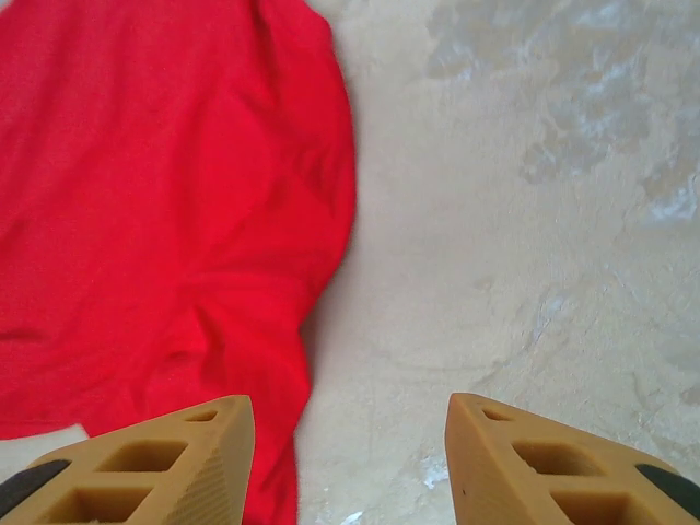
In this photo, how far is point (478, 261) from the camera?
21.6 centimetres

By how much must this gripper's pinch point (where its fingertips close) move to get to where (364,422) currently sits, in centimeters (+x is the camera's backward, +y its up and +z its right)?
(-13.3, -5.2, 0.8)

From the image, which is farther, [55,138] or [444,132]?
[55,138]

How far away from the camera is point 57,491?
0.058 m

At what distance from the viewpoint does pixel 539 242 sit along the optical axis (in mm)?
206

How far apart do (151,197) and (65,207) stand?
3.79 inches

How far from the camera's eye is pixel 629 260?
19.0 centimetres

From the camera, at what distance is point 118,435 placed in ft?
0.239

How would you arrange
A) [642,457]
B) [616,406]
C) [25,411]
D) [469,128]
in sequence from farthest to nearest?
[25,411]
[469,128]
[616,406]
[642,457]

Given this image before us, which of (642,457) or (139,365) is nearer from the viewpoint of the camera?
(642,457)

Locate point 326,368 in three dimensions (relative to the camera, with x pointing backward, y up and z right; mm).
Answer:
(-240, -60, -12)

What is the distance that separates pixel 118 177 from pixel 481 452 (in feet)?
1.115

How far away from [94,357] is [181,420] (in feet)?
0.898

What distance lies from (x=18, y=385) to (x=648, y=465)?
411 mm

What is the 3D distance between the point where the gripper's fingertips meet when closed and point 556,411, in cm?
13.9

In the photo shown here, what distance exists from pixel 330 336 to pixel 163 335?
11.8 cm

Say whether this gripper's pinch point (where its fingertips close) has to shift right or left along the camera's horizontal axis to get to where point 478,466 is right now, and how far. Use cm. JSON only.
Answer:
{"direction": "right", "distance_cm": 2.2}

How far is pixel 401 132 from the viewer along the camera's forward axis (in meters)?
0.246

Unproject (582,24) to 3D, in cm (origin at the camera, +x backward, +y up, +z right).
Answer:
(-21.5, 11.8, 11.8)

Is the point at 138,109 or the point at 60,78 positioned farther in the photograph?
the point at 60,78

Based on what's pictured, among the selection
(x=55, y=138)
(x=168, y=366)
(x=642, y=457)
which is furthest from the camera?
(x=55, y=138)

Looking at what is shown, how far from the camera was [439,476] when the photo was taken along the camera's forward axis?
20.7 centimetres

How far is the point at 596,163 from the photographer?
0.202 m

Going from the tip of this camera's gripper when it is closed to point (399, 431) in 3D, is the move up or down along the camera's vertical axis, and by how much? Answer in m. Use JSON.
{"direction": "down", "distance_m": 0.053}

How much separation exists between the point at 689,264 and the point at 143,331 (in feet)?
1.004

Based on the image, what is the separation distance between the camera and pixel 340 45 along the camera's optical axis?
0.896 feet

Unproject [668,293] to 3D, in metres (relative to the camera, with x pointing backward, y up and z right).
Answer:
(-0.182, -0.014, 0.137)
